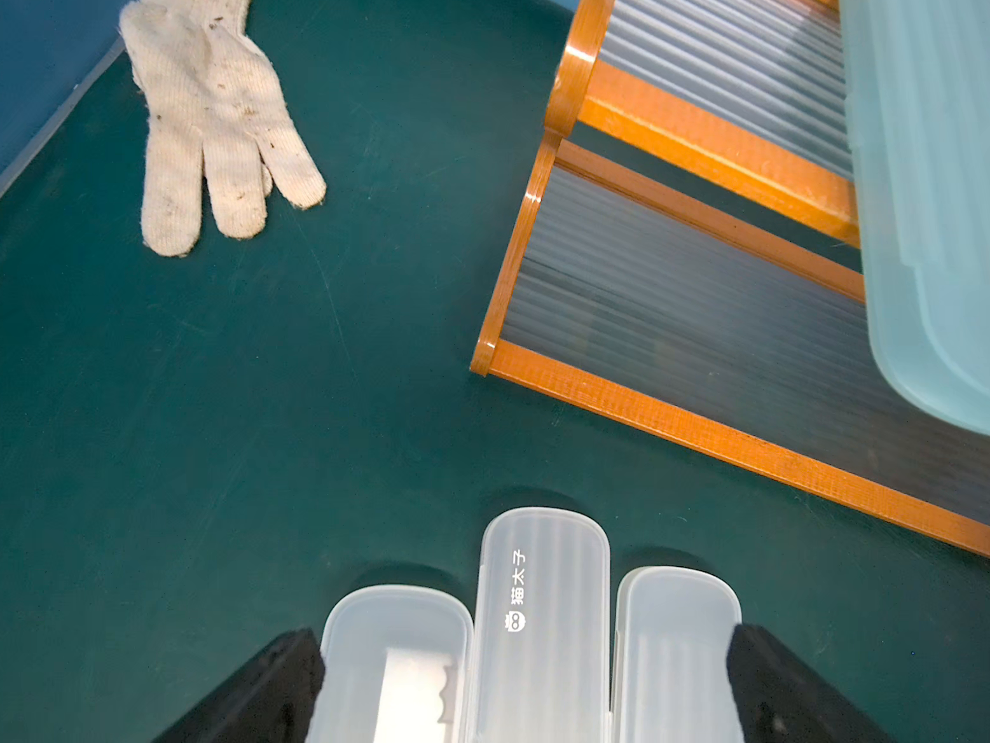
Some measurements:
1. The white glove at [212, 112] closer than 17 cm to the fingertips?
No
